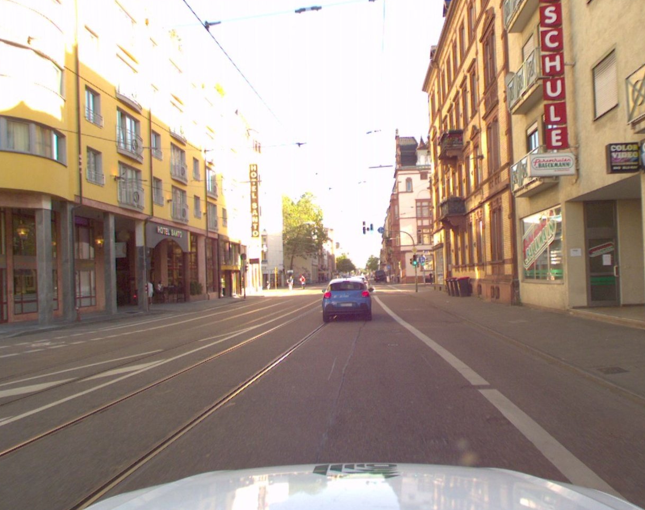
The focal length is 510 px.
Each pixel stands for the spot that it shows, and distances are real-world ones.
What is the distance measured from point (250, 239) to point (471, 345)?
43976 mm

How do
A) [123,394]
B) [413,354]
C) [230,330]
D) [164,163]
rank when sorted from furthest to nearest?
[164,163], [230,330], [413,354], [123,394]

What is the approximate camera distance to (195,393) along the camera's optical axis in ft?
23.3

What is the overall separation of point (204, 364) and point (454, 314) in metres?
11.3

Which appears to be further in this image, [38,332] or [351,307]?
[38,332]

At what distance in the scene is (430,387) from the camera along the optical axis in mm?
6886

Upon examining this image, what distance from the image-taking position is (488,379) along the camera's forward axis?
725 cm

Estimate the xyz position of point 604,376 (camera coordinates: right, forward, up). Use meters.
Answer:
(3.88, 6.79, -1.65)

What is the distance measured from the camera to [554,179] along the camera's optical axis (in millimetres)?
14667

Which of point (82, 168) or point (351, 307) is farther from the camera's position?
point (82, 168)

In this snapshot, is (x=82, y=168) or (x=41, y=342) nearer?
(x=41, y=342)

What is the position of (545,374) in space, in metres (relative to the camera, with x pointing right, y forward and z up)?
(3.39, 7.52, -1.78)

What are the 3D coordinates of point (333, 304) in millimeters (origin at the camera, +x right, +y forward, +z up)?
(411, 16916, -1638)

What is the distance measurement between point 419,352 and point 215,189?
35259 mm

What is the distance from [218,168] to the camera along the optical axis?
43.5m

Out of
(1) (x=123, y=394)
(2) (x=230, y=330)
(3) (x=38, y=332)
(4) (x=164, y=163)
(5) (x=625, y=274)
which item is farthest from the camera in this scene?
(4) (x=164, y=163)

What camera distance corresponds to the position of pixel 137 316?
26.1 meters

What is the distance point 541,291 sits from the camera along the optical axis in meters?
16.5

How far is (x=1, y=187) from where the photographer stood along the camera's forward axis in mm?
18879

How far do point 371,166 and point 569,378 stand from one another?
2828cm

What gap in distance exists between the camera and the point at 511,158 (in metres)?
19.3

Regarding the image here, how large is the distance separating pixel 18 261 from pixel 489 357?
2140 cm

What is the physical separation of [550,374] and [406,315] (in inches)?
470
